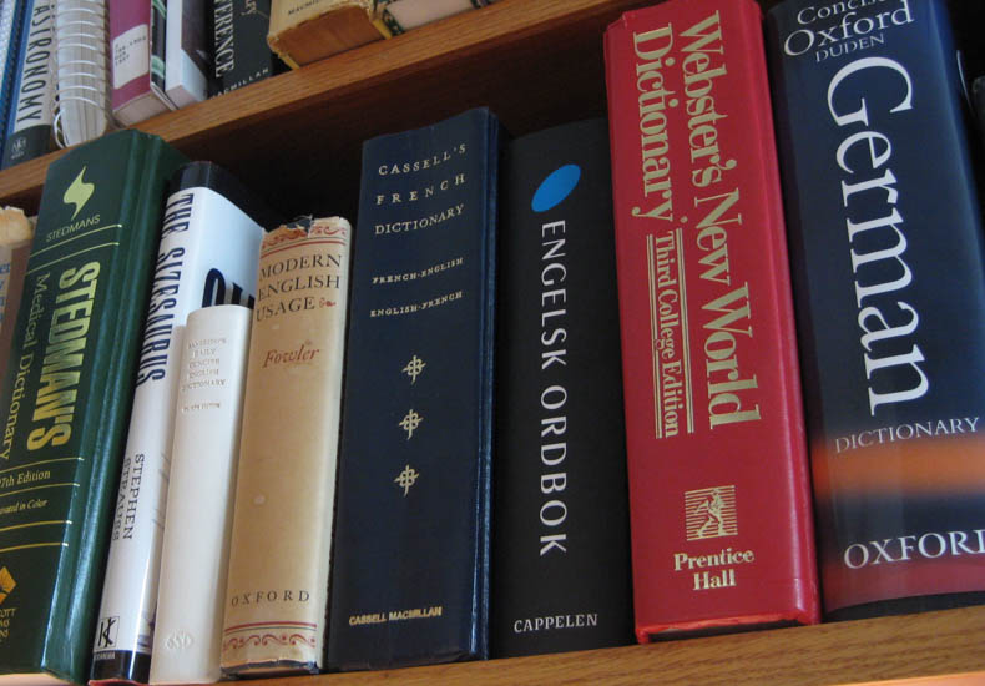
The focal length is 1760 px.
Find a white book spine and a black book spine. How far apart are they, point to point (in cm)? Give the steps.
White book spine: pixel (146, 457), depth ≈ 75.1 cm
Black book spine: pixel (559, 403), depth ≈ 69.7 cm
Difference in the image plane ≈ 17.6 cm
Depth difference = 75.1 − 69.7 = 5.4 cm
Distance = √(difference in the image plane² + depth difference²) = √(17.6² + 5.4²) = 18.4 cm
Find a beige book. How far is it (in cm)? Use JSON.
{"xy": [289, 453], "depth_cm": 71.7}
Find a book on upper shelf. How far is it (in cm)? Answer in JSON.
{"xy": [418, 403], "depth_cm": 71.1}
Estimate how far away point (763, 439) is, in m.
0.627
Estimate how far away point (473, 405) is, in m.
0.700
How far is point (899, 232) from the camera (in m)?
0.643
